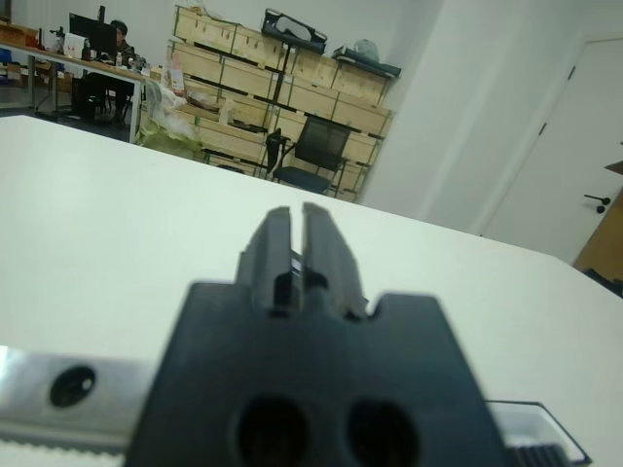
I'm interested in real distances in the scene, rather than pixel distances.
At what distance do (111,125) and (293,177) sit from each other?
108.01 inches

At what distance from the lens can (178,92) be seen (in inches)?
103.07

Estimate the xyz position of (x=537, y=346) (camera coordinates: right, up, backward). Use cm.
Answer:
(29.2, -13.4, -33.9)

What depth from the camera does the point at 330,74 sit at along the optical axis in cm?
284.5

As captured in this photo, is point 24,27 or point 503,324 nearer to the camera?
point 503,324

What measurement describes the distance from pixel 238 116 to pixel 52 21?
3292 millimetres

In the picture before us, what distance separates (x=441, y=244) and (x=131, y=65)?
3.992 meters

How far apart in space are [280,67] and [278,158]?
3.092 feet

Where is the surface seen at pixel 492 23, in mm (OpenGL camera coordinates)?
(1619, 1730, -2302)

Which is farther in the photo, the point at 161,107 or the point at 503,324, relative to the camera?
the point at 161,107

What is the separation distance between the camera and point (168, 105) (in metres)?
2.371

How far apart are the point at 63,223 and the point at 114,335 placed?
171mm

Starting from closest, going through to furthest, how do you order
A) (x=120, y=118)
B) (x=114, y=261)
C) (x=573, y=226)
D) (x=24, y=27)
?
(x=114, y=261) < (x=573, y=226) < (x=24, y=27) < (x=120, y=118)

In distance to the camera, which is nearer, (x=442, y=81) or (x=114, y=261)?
(x=114, y=261)

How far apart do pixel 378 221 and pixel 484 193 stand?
2.749m

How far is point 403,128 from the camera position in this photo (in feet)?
8.829

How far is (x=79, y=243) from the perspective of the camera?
0.269 metres

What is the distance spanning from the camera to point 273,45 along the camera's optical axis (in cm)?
266.6

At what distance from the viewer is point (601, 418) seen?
252 mm

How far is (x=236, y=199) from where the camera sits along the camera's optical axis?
49.9 cm

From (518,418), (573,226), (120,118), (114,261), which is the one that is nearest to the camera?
(518,418)

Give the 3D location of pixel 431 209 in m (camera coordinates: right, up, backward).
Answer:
(1.399, 0.256, -2.927)

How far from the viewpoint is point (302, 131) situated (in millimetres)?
2504
